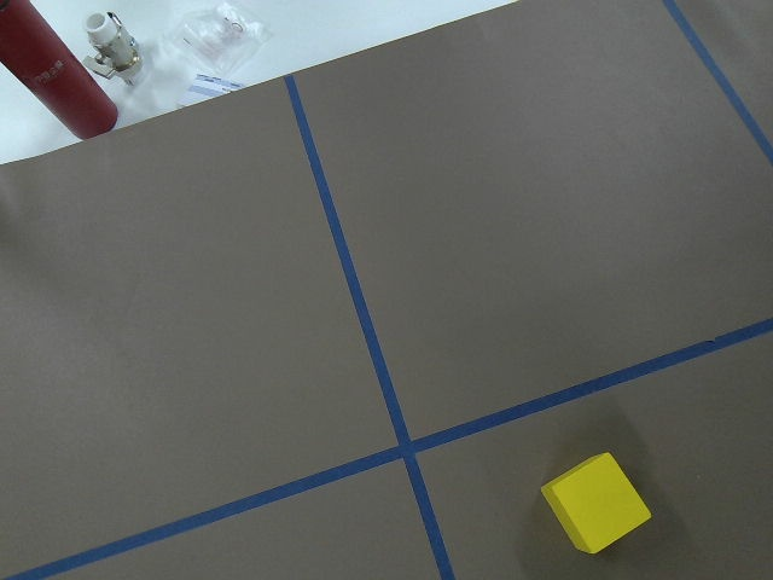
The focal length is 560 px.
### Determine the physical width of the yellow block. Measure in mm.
63 millimeters.

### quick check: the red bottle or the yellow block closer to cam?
The yellow block.

